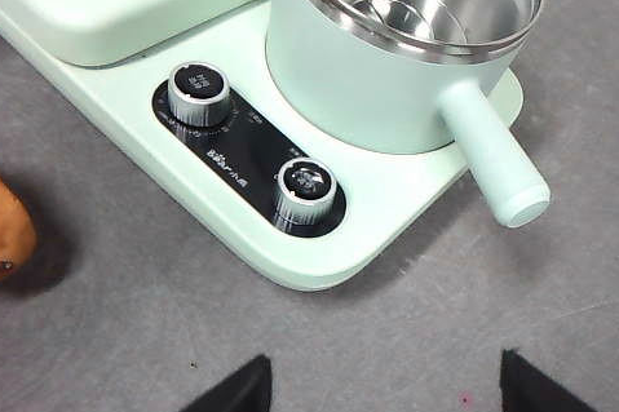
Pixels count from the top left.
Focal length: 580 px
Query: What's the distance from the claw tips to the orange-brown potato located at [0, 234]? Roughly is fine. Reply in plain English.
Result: roughly 0.25 meters
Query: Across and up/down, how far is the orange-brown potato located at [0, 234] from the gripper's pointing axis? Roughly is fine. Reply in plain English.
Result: You'd move 0.19 meters left and 0.03 meters down.
